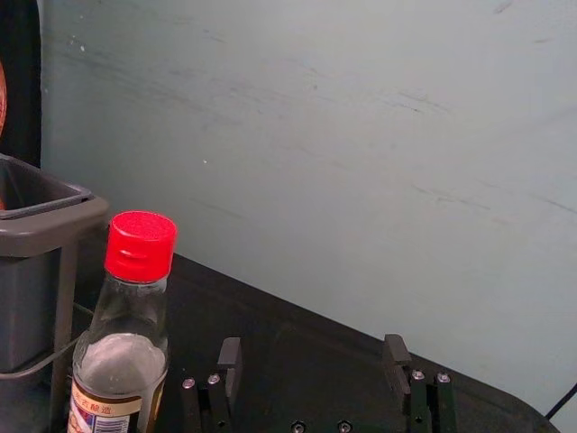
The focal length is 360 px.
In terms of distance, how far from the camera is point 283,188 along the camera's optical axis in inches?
28.28

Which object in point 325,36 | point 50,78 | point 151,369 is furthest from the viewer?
point 50,78

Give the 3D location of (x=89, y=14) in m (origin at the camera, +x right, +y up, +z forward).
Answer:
(-0.401, 0.410, 0.712)

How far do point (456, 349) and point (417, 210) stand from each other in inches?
12.27

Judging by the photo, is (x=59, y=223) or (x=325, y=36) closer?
(x=59, y=223)

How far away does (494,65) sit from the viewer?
1.858 ft

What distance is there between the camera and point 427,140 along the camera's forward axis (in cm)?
62.5

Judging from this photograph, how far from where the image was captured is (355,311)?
0.761 m

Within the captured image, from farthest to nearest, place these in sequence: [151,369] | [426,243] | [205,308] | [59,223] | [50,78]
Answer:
1. [50,78]
2. [426,243]
3. [205,308]
4. [151,369]
5. [59,223]

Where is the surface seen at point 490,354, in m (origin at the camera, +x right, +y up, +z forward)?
(0.412, -0.280, 0.714)

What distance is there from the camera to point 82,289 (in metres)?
0.379

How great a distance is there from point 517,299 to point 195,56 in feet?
2.536

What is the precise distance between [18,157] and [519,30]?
3.291 feet

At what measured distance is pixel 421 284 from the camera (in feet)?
2.318

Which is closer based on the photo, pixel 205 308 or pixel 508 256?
pixel 205 308

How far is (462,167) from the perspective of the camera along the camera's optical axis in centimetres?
62.4

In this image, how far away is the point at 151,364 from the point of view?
180 mm

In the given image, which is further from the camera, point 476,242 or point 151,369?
point 476,242

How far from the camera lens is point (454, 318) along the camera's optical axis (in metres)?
0.711

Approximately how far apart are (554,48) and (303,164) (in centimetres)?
43.7

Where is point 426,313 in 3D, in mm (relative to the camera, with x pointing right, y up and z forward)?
(284, -197, 722)

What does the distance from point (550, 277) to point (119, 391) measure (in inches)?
28.89

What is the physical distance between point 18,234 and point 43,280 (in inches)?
1.75
